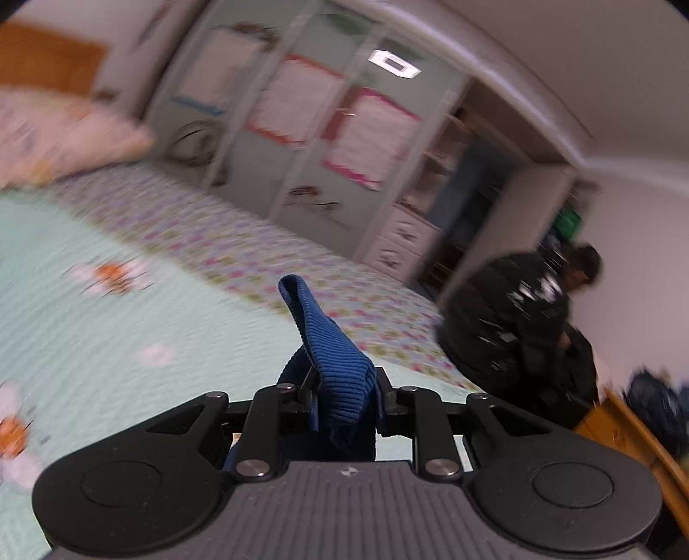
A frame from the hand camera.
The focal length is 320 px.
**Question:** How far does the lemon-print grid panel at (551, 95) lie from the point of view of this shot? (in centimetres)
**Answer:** I can't see the lemon-print grid panel here.

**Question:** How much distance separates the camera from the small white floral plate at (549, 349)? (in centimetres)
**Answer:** This photo doesn't show any small white floral plate.

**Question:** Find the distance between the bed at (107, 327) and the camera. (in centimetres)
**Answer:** around 38 centimeters

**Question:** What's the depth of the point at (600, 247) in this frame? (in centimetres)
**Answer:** around 185 centimeters

